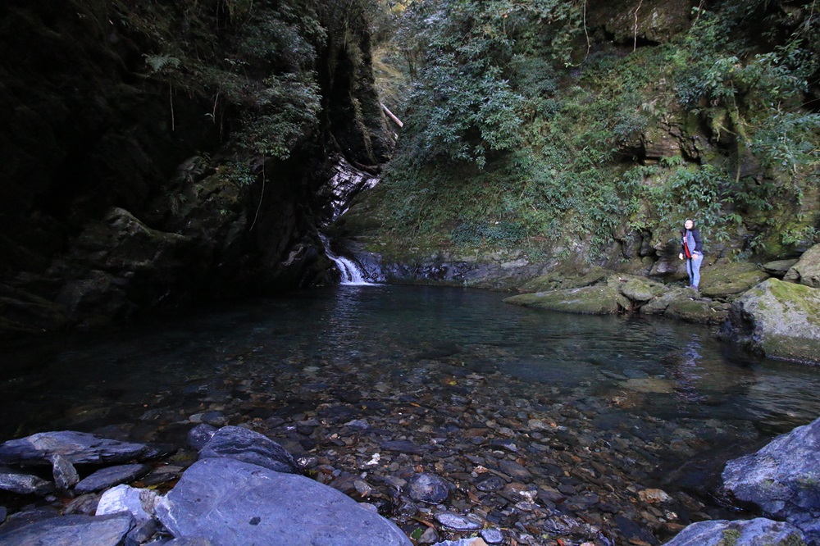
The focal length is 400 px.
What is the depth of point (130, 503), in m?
2.15
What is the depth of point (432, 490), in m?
2.49
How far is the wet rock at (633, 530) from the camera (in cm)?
218.9
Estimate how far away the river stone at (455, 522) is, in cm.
221.5
